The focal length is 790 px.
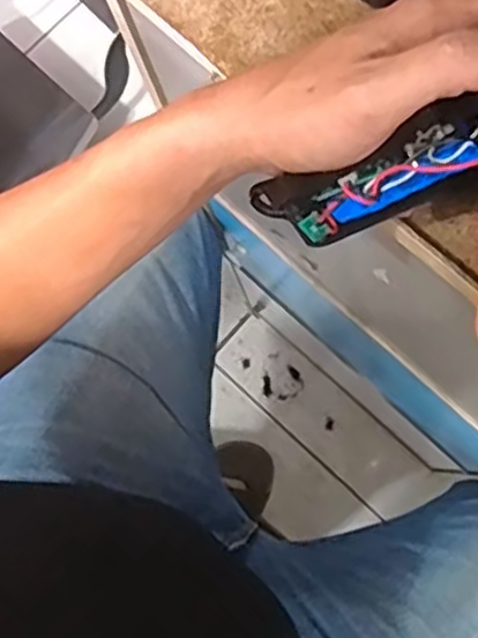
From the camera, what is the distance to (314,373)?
3.983 feet

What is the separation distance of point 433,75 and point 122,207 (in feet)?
0.496

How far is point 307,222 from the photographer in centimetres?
33.0

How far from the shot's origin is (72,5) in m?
1.370

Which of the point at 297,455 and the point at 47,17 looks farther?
the point at 47,17

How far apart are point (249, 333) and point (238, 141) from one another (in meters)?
0.922

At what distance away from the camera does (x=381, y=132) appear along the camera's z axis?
28.6 centimetres

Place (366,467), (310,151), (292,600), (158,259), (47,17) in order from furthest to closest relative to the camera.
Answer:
1. (47,17)
2. (366,467)
3. (158,259)
4. (292,600)
5. (310,151)

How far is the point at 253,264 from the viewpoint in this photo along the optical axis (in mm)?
1217

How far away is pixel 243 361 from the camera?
48.41 inches

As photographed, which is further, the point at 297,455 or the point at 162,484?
the point at 297,455

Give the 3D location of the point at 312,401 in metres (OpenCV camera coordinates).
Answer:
(0.114, 0.127, 1.215)

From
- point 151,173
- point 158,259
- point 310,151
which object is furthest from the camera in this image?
point 158,259

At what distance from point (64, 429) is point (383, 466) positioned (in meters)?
0.682

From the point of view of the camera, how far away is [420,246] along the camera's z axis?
1.140 feet

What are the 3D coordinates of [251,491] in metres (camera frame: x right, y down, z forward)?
(0.017, 0.219, 1.020)

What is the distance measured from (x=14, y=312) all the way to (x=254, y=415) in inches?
33.52

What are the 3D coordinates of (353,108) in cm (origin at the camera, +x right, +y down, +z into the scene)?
(4.2, -7.7, 27.9)

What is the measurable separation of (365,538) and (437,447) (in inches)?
20.27

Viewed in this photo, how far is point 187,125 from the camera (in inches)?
12.79

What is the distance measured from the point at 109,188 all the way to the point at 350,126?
117 mm

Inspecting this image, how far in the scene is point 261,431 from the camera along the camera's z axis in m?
1.213

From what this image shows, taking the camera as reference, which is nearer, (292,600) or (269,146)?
(269,146)
